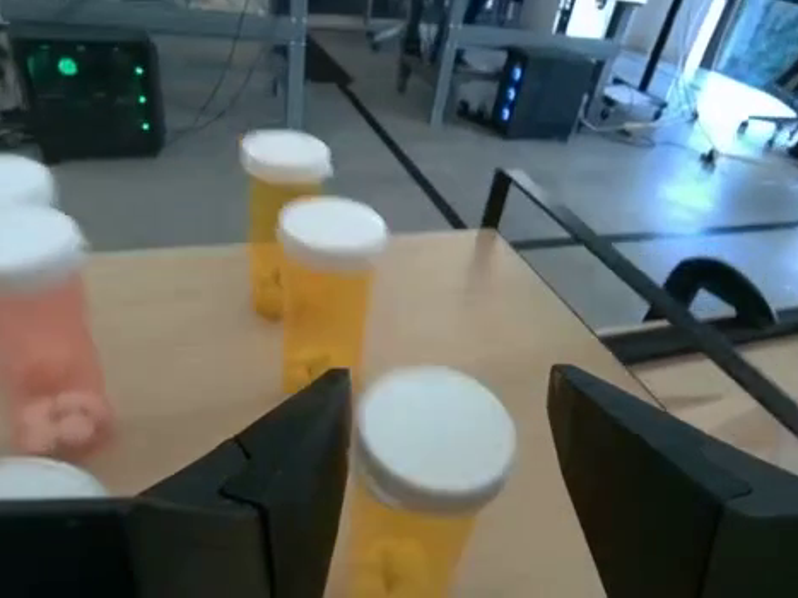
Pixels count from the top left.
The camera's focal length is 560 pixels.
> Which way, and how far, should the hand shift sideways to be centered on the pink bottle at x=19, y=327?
left by 3.5 in
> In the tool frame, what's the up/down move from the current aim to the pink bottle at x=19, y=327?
up by 0.4 in
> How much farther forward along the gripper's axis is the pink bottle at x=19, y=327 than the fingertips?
0.4 in
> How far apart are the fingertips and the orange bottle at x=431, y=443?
0.9 in
